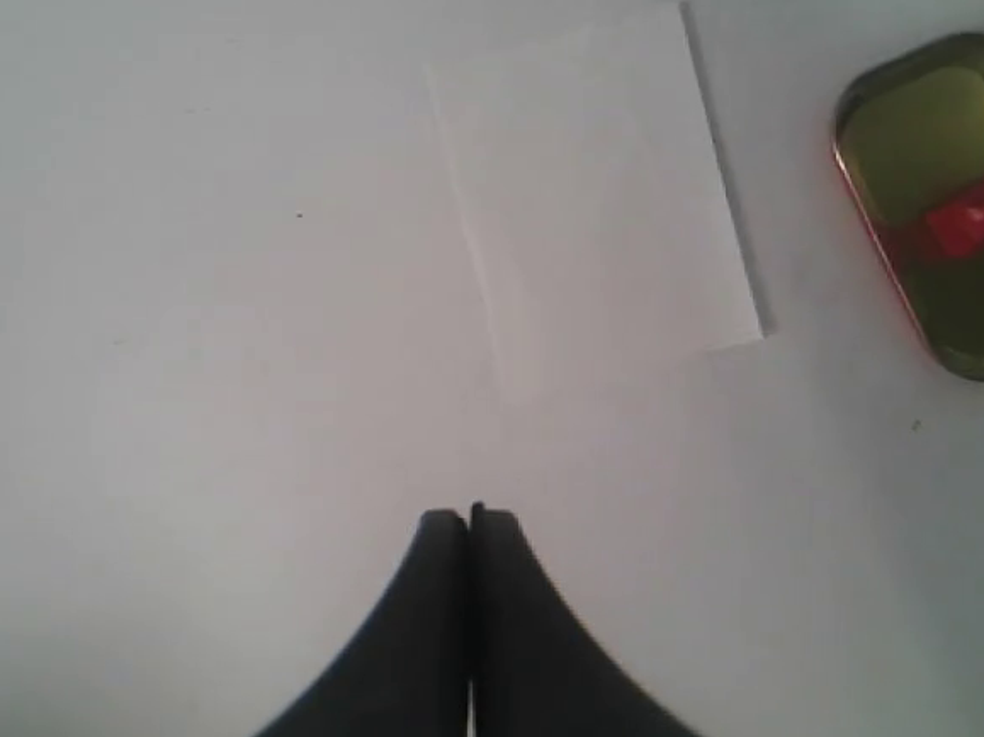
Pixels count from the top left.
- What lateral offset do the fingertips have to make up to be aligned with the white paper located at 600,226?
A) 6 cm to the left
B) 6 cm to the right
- B) 6 cm to the right
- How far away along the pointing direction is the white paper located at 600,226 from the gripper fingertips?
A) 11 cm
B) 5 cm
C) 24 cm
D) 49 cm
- C) 24 cm
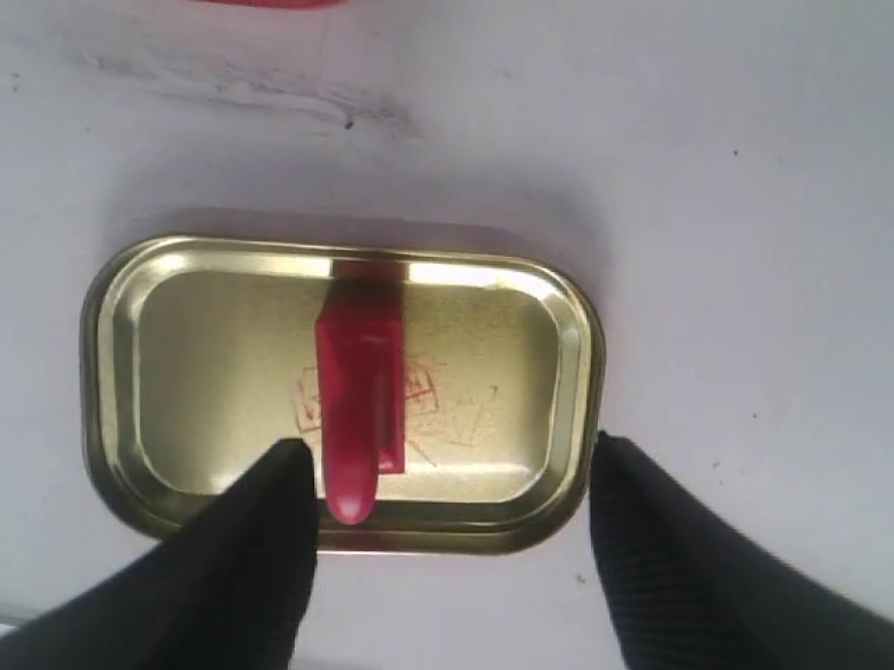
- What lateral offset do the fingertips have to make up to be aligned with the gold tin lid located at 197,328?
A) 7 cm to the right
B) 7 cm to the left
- B) 7 cm to the left
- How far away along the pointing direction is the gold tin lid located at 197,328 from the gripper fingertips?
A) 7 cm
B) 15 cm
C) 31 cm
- A) 7 cm
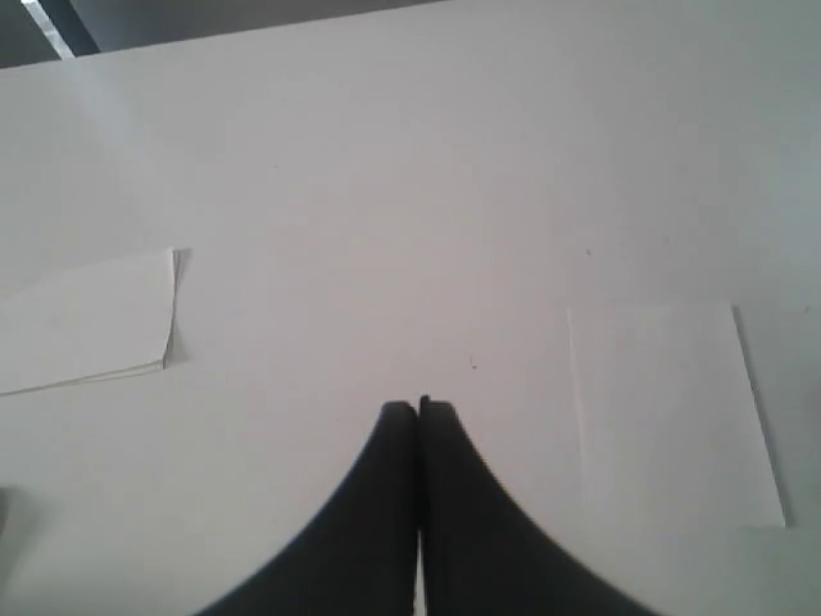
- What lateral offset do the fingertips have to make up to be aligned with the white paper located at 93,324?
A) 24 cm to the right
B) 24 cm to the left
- B) 24 cm to the left
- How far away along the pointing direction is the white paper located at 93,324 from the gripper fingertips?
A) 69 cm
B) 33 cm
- B) 33 cm
